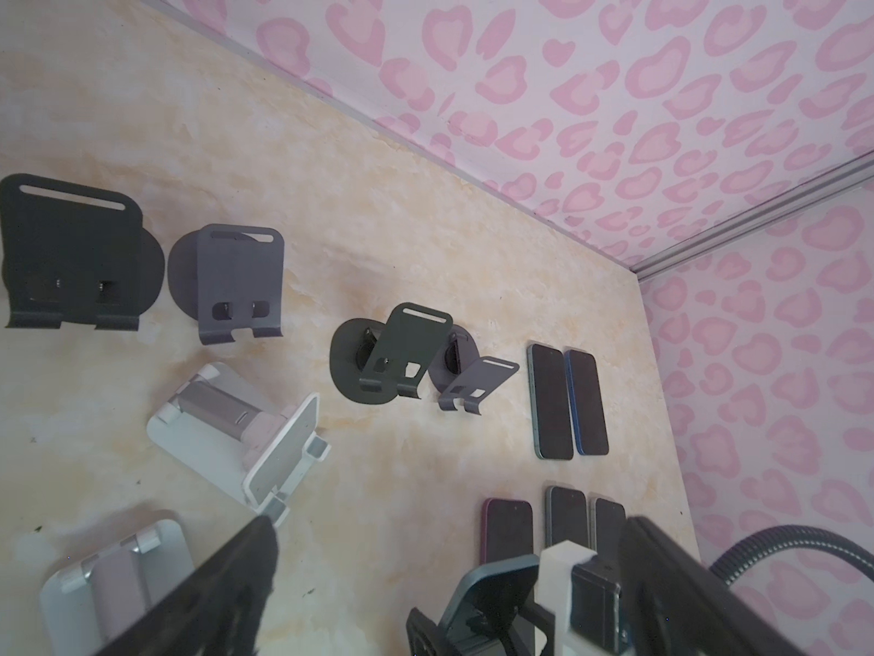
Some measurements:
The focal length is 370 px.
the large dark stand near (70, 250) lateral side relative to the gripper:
left
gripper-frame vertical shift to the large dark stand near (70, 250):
up 0.030m
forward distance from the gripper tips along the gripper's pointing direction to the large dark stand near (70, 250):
0.153m
